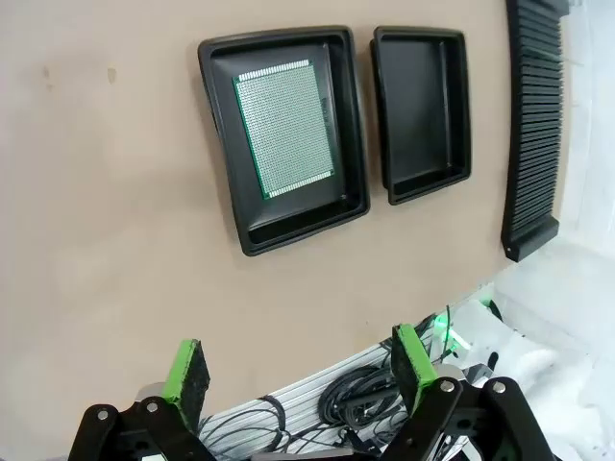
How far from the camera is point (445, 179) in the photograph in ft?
1.321

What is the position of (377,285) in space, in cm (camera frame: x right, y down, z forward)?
(9.2, 6.6, 44.5)

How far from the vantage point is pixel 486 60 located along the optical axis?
40.3 centimetres

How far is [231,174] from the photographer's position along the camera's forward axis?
0.916 ft

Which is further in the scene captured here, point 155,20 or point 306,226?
point 306,226

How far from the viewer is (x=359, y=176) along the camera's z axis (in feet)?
1.124

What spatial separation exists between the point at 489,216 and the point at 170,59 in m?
0.509

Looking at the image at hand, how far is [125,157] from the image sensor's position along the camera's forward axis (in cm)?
25.6

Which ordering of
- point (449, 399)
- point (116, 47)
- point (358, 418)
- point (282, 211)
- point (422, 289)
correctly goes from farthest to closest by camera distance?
point (358, 418), point (422, 289), point (282, 211), point (116, 47), point (449, 399)

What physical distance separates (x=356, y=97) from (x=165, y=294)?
26.0 centimetres

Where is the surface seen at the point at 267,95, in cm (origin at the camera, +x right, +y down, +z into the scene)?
(-3.5, -12.5, 29.4)

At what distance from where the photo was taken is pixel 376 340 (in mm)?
490

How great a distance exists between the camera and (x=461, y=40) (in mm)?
337

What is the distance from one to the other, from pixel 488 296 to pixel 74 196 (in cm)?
95.8

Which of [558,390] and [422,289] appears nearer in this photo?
[422,289]

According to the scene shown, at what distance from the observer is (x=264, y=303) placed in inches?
14.69

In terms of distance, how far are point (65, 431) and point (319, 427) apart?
0.583 metres
